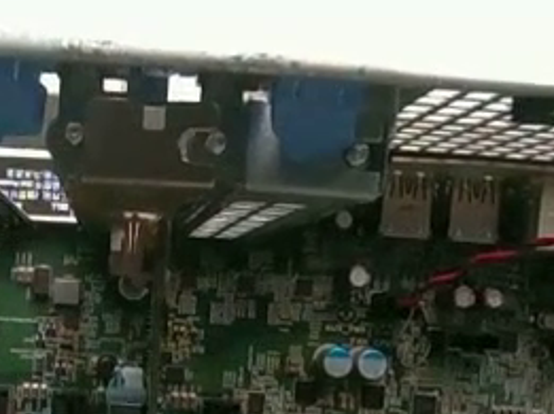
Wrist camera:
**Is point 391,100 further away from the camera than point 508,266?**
no

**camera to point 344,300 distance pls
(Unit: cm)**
24 cm

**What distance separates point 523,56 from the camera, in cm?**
9 cm

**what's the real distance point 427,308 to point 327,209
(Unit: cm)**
10 cm

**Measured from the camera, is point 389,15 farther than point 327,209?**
no

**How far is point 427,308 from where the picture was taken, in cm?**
24 cm

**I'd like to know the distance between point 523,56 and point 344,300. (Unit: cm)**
15 cm

